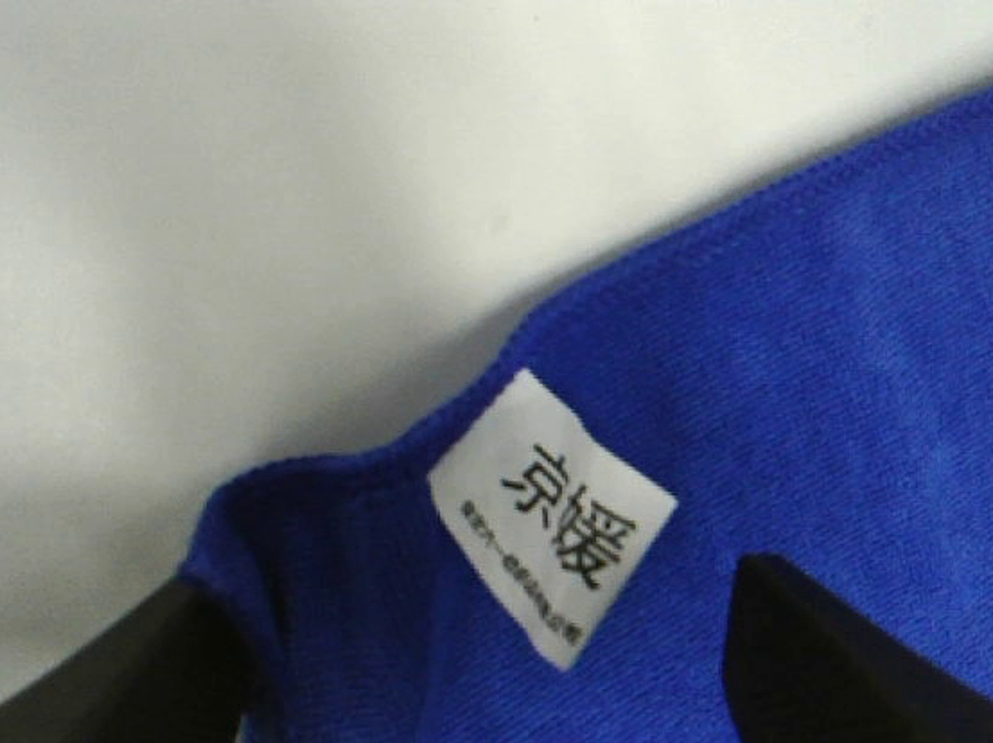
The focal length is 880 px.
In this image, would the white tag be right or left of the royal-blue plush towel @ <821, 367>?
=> left
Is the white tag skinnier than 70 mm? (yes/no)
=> yes
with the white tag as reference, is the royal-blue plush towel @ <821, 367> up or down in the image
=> up
